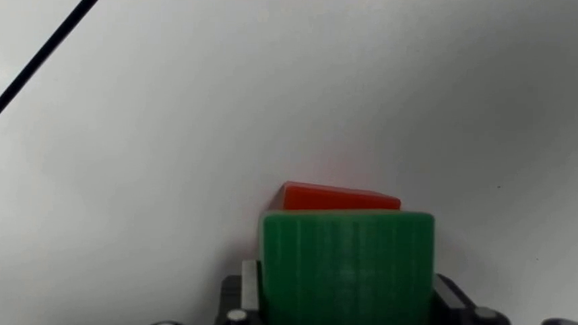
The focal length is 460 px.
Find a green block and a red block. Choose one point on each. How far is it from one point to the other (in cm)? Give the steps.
Green block: at (347, 260), depth ≈ 13.8 cm
Red block: at (305, 196), depth ≈ 20.2 cm
Offset across the image ≈ 2.4 cm
Depth offset = 20.2 - 13.8 = 6.4 cm
Total distance = sqrt(offset across the image^2 + depth offset^2) = sqrt(2.4^2 + 6.4^2) = 6.8 cm
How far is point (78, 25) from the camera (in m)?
0.242
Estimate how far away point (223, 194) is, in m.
0.251
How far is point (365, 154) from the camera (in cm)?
24.2
